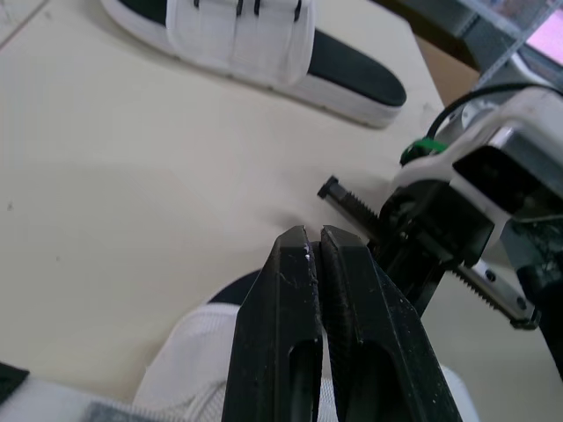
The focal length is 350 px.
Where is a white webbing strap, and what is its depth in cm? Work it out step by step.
Position in the image: (260, 44)
Edge pixels: (171, 42), (312, 42)
Apparent size = 312 - 171 = 141 px
Actual size ~ 10.3 cm
Depth = focal length * actual size / apparent size = 350 * 10.3 / 141 = 25.6 cm
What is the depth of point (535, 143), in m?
0.126
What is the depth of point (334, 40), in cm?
32.4
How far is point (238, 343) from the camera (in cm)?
6.1
